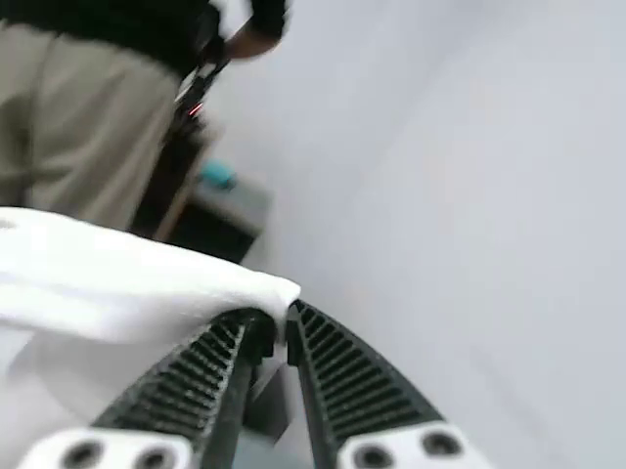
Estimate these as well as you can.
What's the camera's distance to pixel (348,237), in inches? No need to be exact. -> 49 in
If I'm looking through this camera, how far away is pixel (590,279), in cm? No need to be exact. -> 63 cm
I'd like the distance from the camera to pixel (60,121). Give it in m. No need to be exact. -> 0.68 m
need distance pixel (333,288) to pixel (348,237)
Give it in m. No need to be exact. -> 0.15 m
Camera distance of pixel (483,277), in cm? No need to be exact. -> 80 cm
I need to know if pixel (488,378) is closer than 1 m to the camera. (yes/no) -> yes
